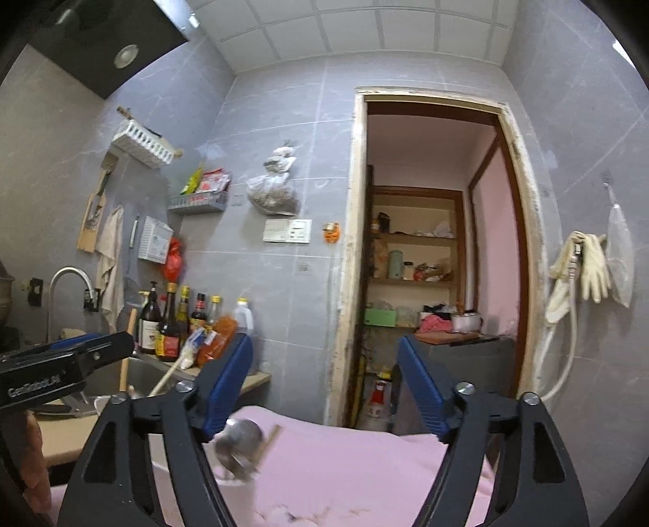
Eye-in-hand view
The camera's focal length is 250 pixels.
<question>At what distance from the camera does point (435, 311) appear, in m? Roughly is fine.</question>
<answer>about 1.85 m</answer>
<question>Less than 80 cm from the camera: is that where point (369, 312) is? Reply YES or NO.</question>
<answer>NO</answer>
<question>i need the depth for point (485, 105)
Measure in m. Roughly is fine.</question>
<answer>about 0.78 m</answer>
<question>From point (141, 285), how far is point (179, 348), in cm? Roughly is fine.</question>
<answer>about 32 cm</answer>
